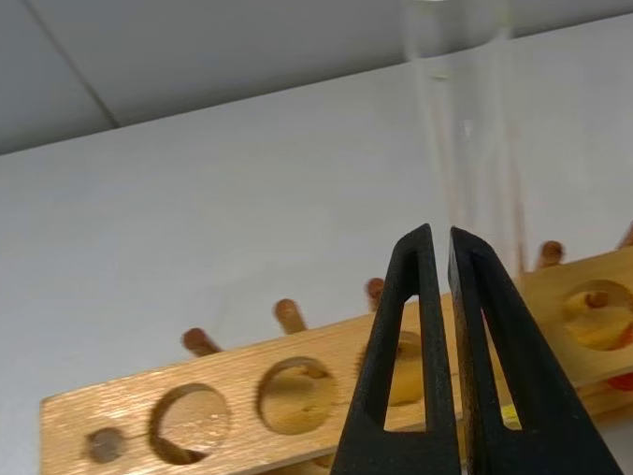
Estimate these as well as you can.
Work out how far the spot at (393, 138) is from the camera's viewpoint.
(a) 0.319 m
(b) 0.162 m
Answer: a
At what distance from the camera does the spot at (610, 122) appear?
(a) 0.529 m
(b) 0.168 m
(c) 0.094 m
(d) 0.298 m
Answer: d
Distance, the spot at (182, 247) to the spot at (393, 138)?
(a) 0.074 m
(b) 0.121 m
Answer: b
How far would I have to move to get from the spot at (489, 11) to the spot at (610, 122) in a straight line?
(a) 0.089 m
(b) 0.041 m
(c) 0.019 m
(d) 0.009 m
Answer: a
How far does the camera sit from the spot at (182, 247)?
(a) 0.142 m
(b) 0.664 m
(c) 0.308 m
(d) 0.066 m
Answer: c
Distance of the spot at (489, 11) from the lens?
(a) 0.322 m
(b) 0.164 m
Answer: a
